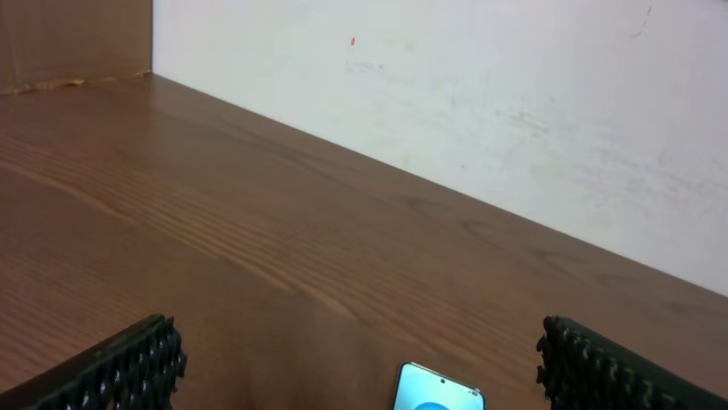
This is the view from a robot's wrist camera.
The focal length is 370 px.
[request] Do we move right or left to line up with the phone? Tell me briefly.
[reply] Looks like right.
[request] How far must you still advance to be level with the phone? Tell me briefly.
[reply] 4.4 inches.
